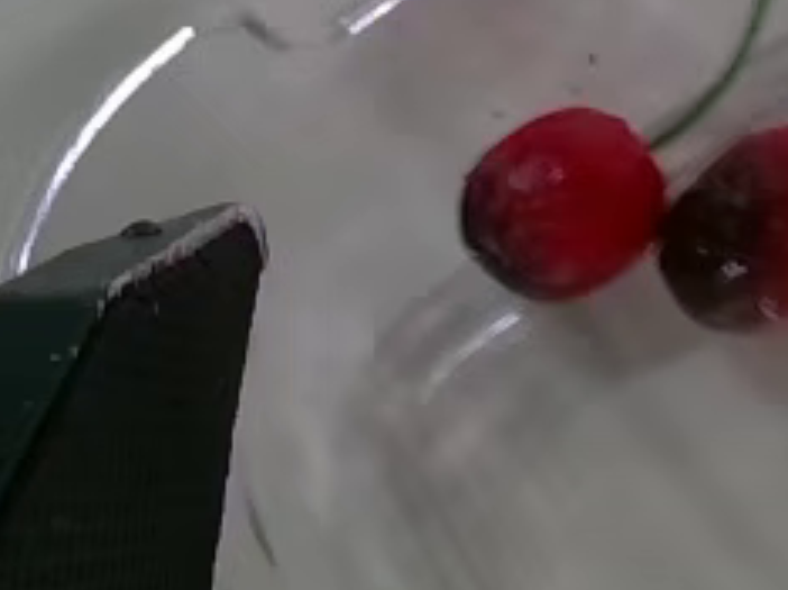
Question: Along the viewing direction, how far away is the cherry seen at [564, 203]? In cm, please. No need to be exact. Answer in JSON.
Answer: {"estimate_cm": 19}

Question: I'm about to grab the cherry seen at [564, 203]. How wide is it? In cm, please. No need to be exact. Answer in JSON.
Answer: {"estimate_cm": 3}

